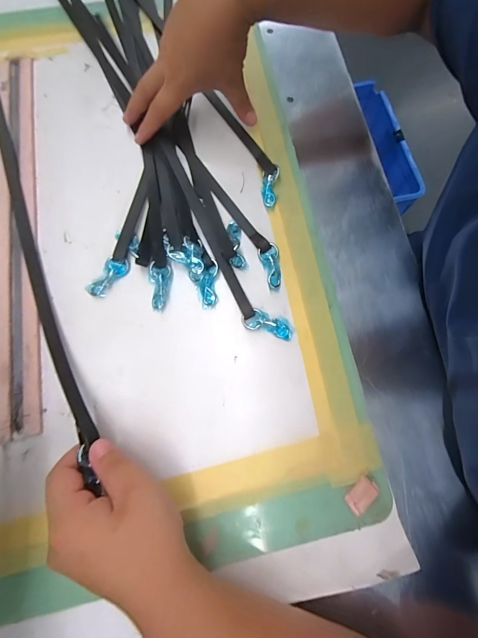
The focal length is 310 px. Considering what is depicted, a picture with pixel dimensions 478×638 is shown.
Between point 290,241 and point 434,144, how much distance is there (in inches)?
49.50

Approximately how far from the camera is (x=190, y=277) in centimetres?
33.7

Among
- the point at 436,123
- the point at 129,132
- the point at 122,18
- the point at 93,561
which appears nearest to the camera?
the point at 93,561

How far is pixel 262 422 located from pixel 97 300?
0.705ft

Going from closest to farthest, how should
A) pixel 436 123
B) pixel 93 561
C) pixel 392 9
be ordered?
pixel 93 561 < pixel 392 9 < pixel 436 123

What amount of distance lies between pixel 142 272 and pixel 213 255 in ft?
0.25

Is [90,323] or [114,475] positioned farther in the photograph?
[90,323]

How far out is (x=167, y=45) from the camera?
301 mm

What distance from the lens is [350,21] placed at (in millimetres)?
301

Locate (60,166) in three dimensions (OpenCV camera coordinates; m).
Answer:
(-0.213, -0.187, 0.384)

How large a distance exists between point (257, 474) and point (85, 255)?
0.29 meters

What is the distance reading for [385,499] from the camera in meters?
0.29

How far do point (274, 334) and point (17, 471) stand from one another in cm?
27.1

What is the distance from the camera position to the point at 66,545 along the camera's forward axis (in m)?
0.24

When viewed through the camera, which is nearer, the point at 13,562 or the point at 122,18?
the point at 13,562

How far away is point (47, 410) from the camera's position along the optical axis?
1.089ft

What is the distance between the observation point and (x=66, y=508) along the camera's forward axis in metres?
0.25

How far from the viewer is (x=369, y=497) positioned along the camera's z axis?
0.29 metres

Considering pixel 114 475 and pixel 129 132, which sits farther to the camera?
pixel 129 132

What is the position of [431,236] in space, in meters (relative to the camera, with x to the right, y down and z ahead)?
(0.196, -0.085, 0.293)

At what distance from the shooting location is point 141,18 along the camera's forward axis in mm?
420

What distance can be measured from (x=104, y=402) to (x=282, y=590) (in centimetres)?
22.9

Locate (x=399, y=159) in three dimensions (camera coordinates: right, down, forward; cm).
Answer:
(54.9, -54.8, 97.8)
